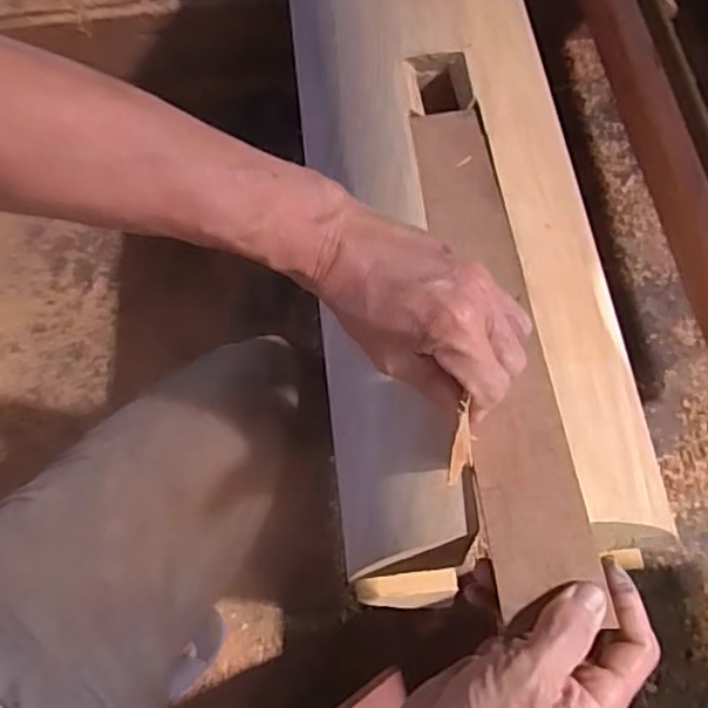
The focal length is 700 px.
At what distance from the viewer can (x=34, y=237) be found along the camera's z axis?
950 mm

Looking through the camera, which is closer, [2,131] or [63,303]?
[2,131]

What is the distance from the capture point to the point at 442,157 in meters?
0.53

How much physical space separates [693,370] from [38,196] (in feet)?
2.50

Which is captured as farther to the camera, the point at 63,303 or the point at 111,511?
the point at 63,303

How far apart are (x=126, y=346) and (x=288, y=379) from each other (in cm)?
42.0

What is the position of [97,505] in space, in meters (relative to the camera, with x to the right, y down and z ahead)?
(-0.173, 0.103, 0.470)

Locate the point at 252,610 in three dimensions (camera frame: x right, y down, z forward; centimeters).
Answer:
(-10.5, 26.5, 72.1)

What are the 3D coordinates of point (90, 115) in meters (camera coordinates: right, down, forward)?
(-0.118, -0.107, 0.311)

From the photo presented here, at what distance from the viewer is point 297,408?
0.53 m

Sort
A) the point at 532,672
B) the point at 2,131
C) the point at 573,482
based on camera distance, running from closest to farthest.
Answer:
the point at 2,131
the point at 532,672
the point at 573,482

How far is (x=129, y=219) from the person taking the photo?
33.5 cm

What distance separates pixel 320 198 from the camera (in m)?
0.36

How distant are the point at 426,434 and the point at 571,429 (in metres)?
0.09

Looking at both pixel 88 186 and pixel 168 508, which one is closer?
pixel 88 186

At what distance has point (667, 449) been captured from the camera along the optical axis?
2.615ft

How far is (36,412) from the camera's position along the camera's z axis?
842mm

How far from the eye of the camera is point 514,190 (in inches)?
19.92

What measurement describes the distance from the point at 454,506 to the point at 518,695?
109 mm

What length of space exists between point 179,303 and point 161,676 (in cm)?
50.8

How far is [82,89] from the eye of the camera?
12.17 inches

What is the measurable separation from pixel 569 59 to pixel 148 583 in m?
0.97

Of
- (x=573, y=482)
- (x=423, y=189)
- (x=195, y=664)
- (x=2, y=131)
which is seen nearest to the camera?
(x=2, y=131)
